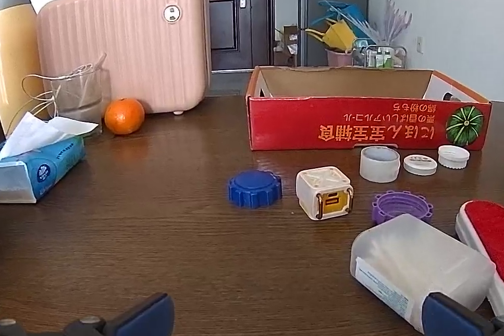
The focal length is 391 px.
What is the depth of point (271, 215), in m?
0.36
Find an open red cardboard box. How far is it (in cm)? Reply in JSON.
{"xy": [368, 127], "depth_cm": 48.5}
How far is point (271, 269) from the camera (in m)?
0.29
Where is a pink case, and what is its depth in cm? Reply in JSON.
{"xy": [129, 43], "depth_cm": 55.3}
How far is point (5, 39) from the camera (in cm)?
51.4
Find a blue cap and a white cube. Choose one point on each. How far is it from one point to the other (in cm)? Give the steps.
Blue cap: at (254, 189), depth ≈ 37.0 cm
White cube: at (325, 192), depth ≈ 34.0 cm
Difference across the image ≈ 6.5 cm
Depth difference = 37.0 - 34.0 = 3.0 cm
Straight-line distance = sqrt(difference across the image^2 + depth difference^2) = sqrt(6.5^2 + 3.0^2) = 7.2 cm
